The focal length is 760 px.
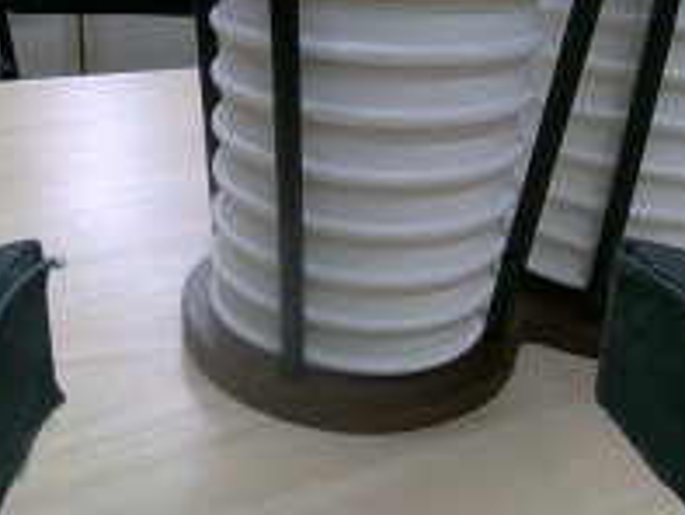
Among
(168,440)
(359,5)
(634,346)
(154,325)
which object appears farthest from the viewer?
(154,325)

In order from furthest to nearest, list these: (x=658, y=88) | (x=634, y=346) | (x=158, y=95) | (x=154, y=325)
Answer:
(x=158, y=95) → (x=154, y=325) → (x=658, y=88) → (x=634, y=346)

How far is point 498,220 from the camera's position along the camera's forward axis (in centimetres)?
20.8

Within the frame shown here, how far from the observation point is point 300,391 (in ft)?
0.668

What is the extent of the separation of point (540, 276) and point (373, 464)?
0.325ft

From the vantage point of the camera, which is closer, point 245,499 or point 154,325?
point 245,499

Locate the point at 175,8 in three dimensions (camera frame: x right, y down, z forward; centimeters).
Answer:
(-23.8, -35.4, 104.4)

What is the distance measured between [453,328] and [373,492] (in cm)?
5.2

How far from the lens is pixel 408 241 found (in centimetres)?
19.2

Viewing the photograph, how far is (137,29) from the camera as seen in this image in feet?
4.940

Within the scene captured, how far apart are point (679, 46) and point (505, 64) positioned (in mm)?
66

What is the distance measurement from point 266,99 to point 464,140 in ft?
0.160

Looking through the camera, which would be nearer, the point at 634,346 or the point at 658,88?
the point at 634,346

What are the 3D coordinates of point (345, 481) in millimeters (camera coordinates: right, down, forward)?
(0, 55, 190)

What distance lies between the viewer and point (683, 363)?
0.088m

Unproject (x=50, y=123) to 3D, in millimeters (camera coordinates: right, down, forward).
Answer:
(-168, -77, 414)

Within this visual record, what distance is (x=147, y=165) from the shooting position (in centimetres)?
36.9

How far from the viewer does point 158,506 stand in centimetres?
17.5

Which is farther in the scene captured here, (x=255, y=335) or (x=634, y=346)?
(x=255, y=335)

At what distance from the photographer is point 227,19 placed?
18.5 cm

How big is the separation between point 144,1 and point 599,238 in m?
0.927

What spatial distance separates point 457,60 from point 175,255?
152 millimetres

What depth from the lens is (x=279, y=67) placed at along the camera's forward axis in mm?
168
